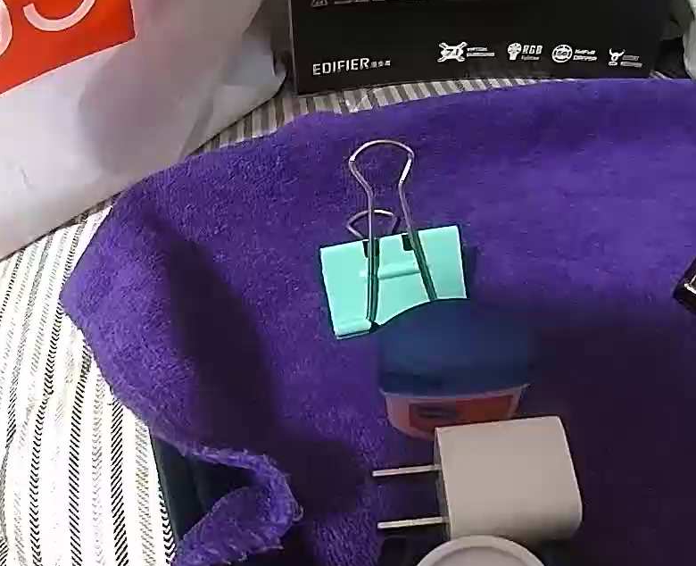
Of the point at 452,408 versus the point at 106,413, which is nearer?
the point at 452,408

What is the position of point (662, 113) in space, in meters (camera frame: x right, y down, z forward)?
(0.137, -0.087, 0.217)

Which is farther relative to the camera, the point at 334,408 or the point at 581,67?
the point at 581,67

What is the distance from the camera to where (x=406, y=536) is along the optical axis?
0.363ft

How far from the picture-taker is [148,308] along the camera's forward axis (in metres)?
0.137

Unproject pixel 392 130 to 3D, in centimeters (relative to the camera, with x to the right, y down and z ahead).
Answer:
(1.4, -5.5, 19.2)

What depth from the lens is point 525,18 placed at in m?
0.260

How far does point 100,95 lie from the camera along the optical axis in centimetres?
18.3

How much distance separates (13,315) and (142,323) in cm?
10.9

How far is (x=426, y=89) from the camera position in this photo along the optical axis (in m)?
0.280

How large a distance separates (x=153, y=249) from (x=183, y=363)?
0.148ft

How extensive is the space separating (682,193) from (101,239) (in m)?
0.224

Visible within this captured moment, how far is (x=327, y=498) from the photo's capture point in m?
0.129

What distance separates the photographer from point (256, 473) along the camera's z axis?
0.347 feet

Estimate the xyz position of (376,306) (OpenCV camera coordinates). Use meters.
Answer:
(0.008, 0.007, 0.160)

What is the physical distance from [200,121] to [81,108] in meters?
0.065

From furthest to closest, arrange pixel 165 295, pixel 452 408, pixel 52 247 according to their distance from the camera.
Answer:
pixel 52 247 → pixel 165 295 → pixel 452 408

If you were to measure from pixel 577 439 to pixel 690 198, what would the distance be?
0.452ft

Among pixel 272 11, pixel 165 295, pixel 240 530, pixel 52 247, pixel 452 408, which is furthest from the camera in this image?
pixel 272 11

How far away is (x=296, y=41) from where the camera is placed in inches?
10.07

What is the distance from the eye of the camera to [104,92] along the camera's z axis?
18.4 cm

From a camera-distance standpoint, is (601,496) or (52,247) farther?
(52,247)

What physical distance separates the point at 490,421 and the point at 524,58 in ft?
0.779
